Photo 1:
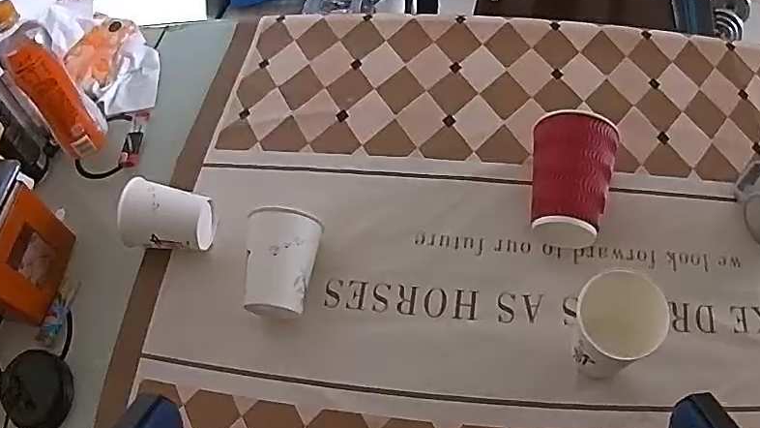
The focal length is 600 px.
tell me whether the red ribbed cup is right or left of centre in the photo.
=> right
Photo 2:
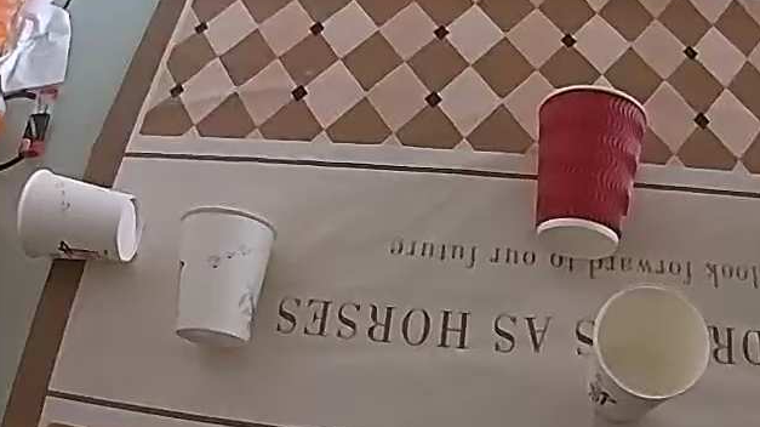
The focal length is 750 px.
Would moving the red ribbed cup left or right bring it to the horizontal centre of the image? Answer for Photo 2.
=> left
